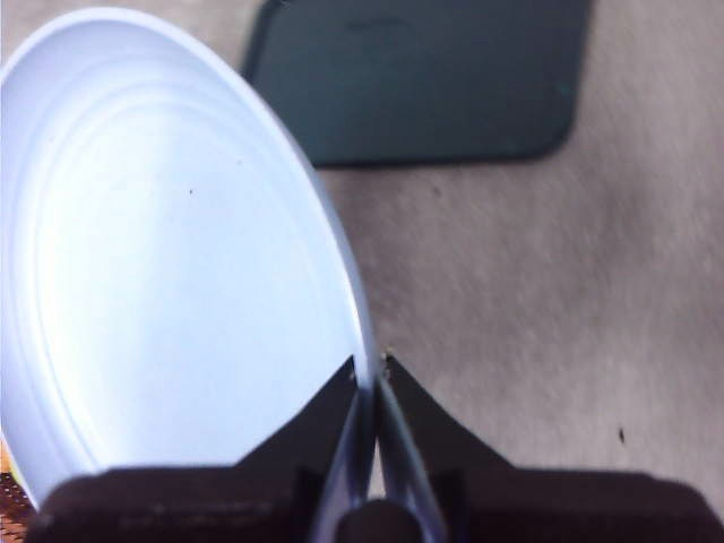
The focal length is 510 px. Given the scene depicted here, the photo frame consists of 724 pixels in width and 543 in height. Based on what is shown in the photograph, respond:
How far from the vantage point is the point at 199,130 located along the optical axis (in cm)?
15.5

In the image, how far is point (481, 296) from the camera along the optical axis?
11.13 inches

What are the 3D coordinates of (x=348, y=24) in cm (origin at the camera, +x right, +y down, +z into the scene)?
(-1.6, -18.1, 37.7)

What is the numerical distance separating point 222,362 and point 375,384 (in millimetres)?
81

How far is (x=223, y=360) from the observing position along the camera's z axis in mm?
177

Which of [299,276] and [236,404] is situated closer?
[299,276]

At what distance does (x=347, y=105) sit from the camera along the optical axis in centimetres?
35.8

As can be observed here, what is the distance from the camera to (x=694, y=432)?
0.222 m

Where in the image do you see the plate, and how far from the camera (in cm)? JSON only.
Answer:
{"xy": [171, 260], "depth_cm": 18.0}

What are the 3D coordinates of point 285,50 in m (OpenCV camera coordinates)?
(-0.067, -0.173, 0.402)

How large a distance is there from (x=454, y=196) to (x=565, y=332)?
0.102 meters

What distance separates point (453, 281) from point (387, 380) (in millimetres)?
186

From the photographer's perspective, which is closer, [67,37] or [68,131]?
[67,37]

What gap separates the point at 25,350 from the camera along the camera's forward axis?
214 millimetres

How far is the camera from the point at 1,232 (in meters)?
0.205

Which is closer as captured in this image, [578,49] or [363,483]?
[363,483]

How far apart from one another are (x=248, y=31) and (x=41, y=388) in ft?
1.105

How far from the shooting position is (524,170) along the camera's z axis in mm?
290
